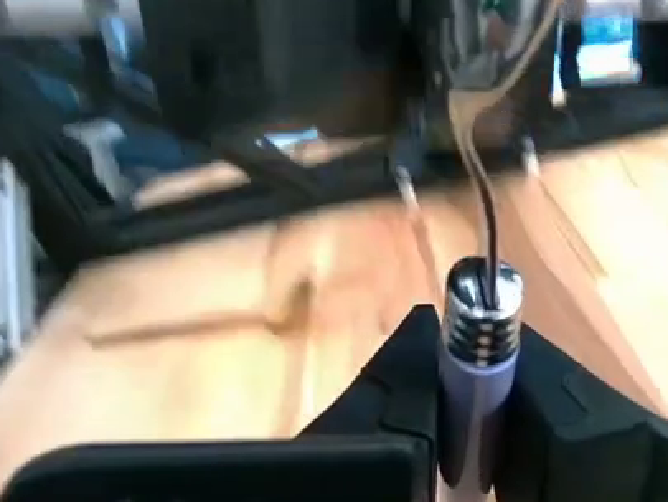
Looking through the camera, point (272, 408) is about 29.9 centimetres away.
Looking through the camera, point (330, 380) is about 30.3 centimetres away.
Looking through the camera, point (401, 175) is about 45.3 centimetres away.
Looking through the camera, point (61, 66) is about 12.8 centimetres away.
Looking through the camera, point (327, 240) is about 43.7 centimetres away.
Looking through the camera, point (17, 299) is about 44.6 centimetres away.
